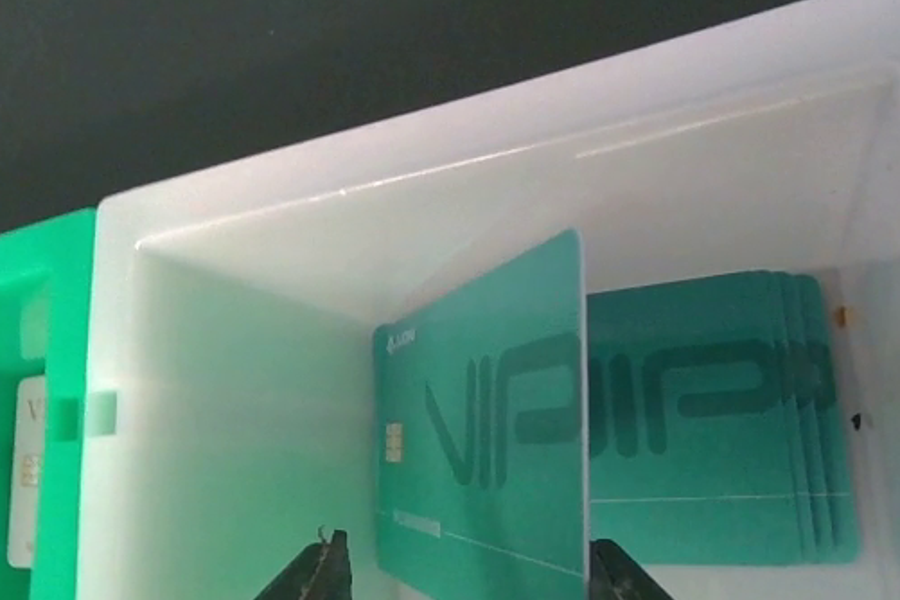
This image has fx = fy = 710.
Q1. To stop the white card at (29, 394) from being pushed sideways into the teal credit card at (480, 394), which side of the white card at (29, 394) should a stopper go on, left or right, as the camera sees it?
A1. right

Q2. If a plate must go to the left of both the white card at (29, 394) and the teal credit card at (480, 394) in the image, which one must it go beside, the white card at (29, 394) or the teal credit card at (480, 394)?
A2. the white card

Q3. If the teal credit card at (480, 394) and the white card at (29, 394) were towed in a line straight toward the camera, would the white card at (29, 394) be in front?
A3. no

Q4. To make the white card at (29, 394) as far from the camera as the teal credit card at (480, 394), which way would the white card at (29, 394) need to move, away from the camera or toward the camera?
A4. toward the camera

